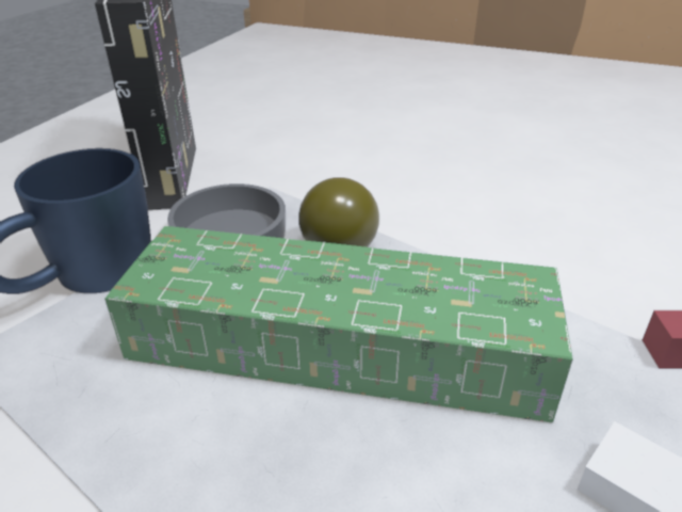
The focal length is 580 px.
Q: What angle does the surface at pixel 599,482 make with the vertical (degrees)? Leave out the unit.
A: 1
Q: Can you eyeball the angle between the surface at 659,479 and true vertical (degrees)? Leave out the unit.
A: 90
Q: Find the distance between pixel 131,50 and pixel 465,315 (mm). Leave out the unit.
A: 289
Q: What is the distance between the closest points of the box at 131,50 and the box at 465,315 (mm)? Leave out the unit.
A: 104
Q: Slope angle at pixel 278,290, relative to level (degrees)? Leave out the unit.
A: 0
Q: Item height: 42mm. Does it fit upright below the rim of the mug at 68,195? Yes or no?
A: yes
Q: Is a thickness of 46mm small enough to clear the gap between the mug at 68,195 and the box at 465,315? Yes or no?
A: no
